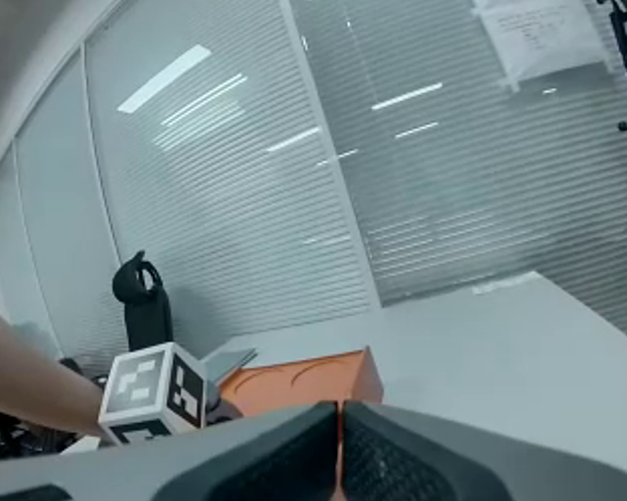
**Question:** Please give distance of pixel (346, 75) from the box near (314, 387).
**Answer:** As the crow flies, pixel (346, 75) to the box near (314, 387) is 837 millimeters.

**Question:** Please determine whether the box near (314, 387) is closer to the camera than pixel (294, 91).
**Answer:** Yes.

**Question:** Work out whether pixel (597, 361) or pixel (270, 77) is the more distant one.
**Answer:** Between pixel (270, 77) and pixel (597, 361), the one that lies farther from the camera is pixel (270, 77).

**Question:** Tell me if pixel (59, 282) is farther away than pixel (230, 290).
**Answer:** Yes.

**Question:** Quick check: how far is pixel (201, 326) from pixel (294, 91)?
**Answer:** Measured in 3D, the distance from pixel (201, 326) to pixel (294, 91) is 933 millimeters.

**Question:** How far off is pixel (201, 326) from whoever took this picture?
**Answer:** The distance between the lens and pixel (201, 326) is 1171 millimeters.

